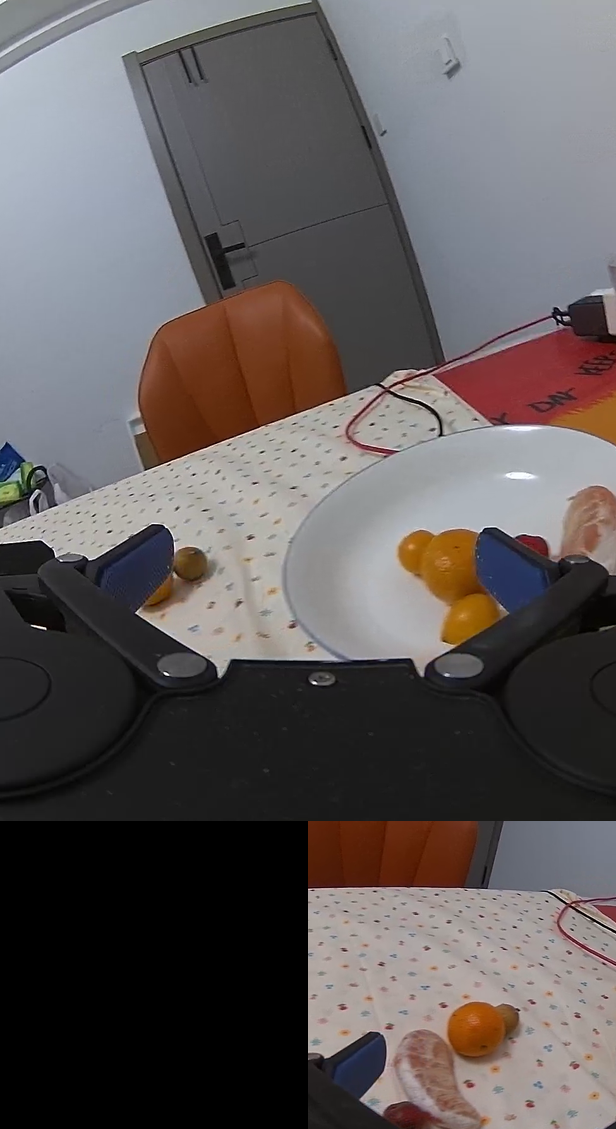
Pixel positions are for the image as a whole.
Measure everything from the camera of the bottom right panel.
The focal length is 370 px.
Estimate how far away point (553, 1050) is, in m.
0.303
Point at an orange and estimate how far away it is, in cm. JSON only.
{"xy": [476, 1029], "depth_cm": 26.2}
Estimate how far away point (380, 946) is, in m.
0.380
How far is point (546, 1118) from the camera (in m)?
0.242
